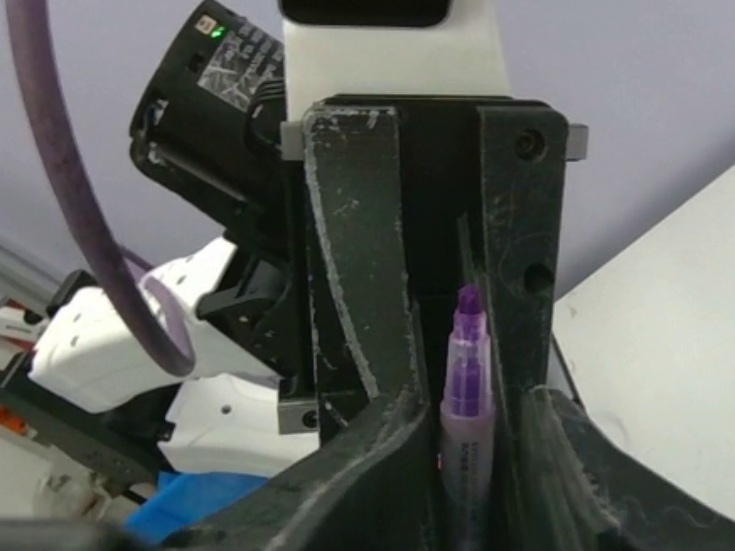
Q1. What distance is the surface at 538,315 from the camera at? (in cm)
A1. It's roughly 16.7 centimetres from the lens.

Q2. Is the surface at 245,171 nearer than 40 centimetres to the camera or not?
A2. Yes

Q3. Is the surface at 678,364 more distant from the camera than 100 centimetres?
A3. No

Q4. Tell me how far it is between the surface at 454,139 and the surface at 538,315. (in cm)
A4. Roughly 4.9 centimetres.

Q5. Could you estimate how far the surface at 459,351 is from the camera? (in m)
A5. 0.139 metres or so.

